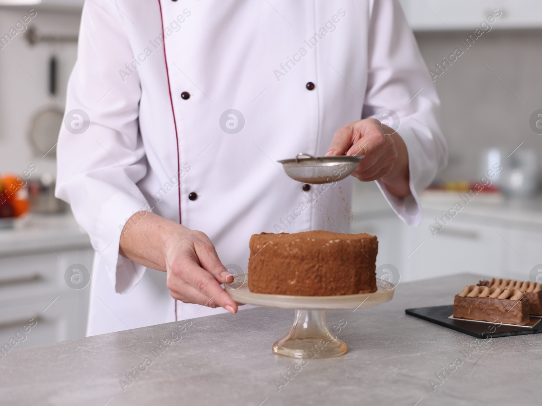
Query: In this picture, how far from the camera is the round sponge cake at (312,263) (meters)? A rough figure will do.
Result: It's 1.2 m away.
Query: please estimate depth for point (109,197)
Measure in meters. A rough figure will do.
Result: The camera is 1.4 m from point (109,197).
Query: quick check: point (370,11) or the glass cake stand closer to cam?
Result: It looks like the glass cake stand is nearer.
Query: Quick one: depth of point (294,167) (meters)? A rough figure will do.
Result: About 1.3 m.
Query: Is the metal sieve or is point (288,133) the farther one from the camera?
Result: Point (288,133), it's more distant.
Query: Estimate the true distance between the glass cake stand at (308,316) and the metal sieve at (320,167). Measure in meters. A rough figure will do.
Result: Roughly 0.2 m.
